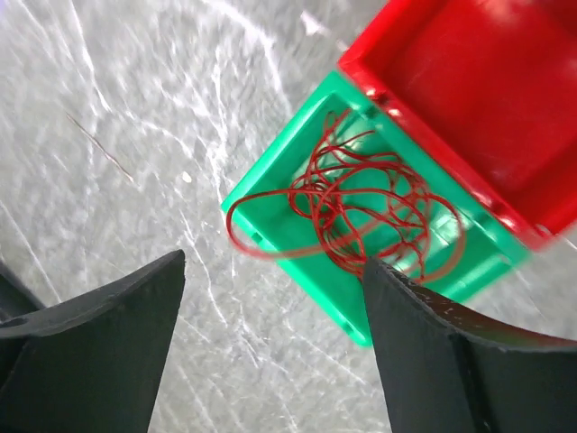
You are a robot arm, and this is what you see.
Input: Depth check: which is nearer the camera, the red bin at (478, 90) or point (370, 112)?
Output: point (370, 112)
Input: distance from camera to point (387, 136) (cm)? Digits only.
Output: 21
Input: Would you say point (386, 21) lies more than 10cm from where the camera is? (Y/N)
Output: Y.
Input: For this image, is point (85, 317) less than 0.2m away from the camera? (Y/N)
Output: Y.
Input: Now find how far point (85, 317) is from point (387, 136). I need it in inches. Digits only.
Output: 7
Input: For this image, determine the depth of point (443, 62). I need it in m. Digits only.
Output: 0.25
